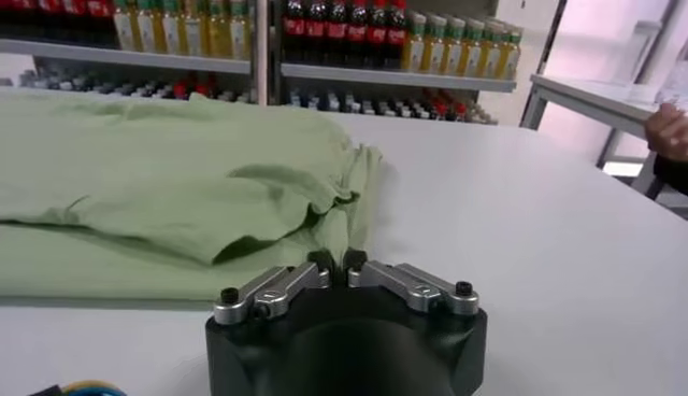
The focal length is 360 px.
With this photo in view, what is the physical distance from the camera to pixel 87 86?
128.1cm

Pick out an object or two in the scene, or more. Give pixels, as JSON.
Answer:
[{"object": "shirt", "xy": [161, 183]}]

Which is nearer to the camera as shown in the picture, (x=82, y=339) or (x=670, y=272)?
(x=82, y=339)

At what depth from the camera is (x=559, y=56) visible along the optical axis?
6.401 ft

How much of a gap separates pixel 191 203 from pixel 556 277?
0.882 ft

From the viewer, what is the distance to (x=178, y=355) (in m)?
0.18

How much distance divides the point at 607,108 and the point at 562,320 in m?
0.94

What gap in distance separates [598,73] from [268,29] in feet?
6.35

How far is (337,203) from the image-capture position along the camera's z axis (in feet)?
0.96

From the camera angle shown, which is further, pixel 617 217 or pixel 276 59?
pixel 276 59

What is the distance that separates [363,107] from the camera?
4.585ft

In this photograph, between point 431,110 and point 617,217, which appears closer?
point 617,217

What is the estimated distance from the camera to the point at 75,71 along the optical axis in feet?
4.51

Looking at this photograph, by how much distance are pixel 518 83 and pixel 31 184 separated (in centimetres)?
148.1

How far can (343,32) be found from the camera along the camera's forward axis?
1.23 meters

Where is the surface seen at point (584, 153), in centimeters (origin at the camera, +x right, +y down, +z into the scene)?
(145.4, -30.1, 217.9)

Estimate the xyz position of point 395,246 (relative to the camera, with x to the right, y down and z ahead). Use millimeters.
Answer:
(34, 32, 259)

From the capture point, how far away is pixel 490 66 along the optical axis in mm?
1319
